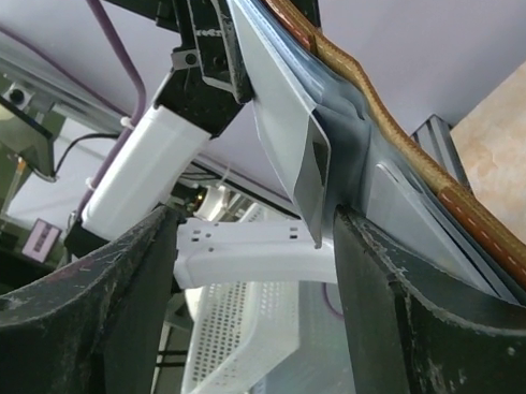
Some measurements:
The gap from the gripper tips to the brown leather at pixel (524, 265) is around 3 in.
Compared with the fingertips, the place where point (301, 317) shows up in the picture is lower.
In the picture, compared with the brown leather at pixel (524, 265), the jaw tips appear higher.
